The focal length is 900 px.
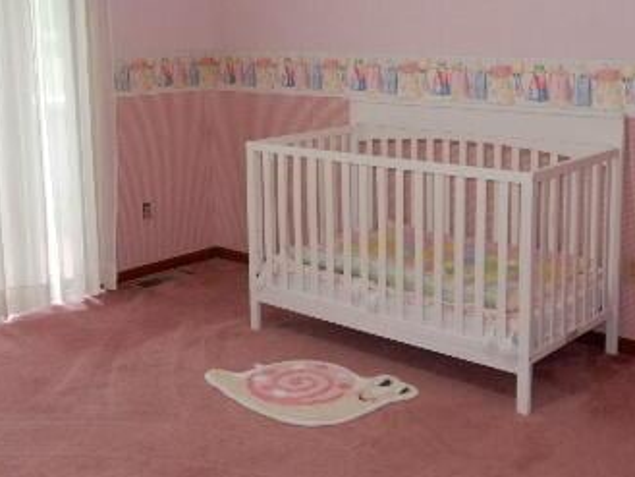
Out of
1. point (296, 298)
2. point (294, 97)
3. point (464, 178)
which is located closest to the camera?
point (464, 178)

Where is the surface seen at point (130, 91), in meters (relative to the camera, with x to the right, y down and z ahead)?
(-0.95, -0.75, 4.54)

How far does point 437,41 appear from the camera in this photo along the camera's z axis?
13.0ft

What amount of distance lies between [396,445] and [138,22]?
261 centimetres

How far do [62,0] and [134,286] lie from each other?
1.47m

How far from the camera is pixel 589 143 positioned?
3.55 meters

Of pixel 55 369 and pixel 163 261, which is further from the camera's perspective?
pixel 163 261

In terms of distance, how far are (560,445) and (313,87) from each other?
226cm

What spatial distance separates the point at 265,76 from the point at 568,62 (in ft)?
5.71

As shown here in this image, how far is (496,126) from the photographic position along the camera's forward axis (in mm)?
3818

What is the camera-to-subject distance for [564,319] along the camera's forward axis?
3.33m

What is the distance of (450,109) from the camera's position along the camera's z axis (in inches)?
156

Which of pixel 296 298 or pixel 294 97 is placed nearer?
pixel 296 298

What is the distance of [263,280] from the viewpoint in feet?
12.9

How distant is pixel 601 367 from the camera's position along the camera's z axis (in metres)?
3.53

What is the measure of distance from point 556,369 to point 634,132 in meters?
0.95

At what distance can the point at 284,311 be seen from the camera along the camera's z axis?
166 inches

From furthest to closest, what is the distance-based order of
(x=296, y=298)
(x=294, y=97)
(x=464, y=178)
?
1. (x=294, y=97)
2. (x=296, y=298)
3. (x=464, y=178)

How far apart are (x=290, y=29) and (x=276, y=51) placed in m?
0.15

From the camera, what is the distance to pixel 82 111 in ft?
13.8

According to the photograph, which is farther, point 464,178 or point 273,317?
point 273,317

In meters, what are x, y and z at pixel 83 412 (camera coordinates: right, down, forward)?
(-0.81, 0.60, 3.20)

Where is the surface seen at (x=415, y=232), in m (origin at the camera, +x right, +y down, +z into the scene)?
(0.37, -0.02, 3.39)
